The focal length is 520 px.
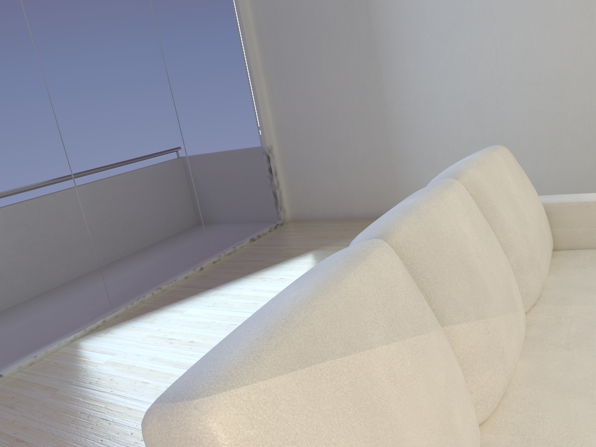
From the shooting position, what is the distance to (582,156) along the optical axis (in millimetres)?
3606

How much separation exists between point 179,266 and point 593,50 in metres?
3.23

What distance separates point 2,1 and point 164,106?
4.00 feet

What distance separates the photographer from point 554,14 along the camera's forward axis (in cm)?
344

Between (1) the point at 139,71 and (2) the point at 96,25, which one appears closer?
(2) the point at 96,25

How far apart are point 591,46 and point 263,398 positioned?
142 inches

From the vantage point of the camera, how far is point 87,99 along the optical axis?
10.8ft

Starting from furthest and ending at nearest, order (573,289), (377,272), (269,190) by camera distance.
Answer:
(269,190), (573,289), (377,272)

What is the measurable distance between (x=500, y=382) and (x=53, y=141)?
2.83m

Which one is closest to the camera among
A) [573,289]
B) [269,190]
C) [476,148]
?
[573,289]

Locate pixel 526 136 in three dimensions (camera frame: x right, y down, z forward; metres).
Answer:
(1.66, -0.63, 3.75)

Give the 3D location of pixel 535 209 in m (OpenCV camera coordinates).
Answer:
(0.90, -0.05, 1.95)

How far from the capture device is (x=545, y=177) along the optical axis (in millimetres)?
3772

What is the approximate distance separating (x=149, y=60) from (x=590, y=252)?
307 centimetres

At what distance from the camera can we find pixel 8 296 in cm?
285

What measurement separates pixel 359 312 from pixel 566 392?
676 millimetres

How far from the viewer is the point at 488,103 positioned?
3826mm

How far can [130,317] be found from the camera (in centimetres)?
335

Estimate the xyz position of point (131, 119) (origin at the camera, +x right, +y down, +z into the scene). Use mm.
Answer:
(-1154, -719, 3572)

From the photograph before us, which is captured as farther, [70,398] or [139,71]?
[139,71]

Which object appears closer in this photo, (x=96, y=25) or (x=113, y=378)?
(x=113, y=378)

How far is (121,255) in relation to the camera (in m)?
3.48

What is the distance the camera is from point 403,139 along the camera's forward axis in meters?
4.25
